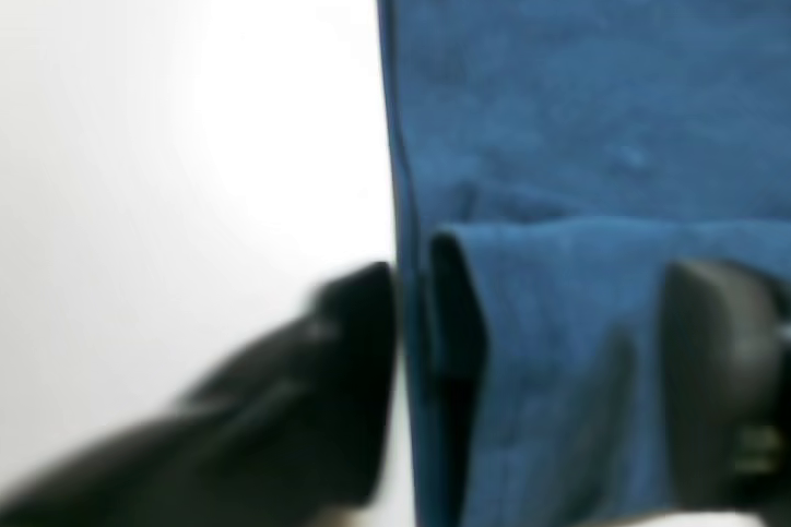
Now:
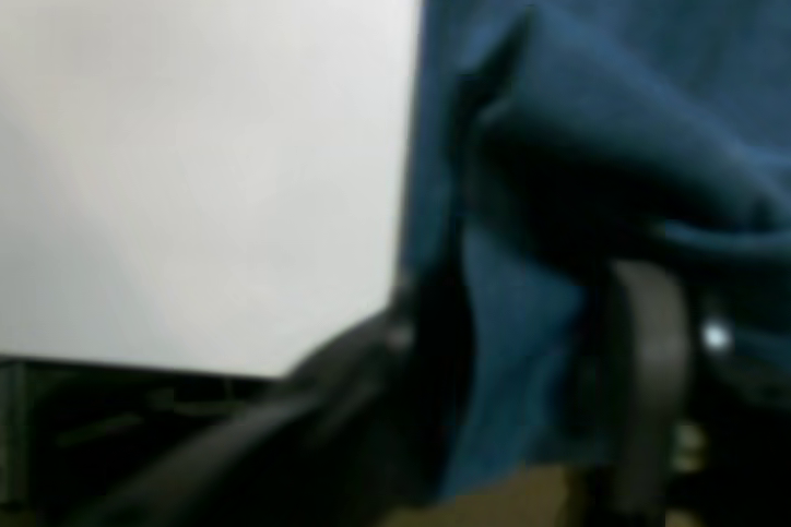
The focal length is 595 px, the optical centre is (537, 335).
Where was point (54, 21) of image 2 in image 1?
out of view
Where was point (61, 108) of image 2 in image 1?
out of view
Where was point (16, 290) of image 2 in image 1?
out of view
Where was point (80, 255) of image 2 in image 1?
out of view
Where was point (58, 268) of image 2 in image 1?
out of view
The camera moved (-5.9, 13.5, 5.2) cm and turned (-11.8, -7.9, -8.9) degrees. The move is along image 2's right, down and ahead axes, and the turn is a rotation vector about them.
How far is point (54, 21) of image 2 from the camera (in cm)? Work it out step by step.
In image 1: out of view, so can't triangulate
Depth ≈ 9.9 cm
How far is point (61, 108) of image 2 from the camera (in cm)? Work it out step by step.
In image 1: out of view, so can't triangulate
Depth ≈ 10.1 cm
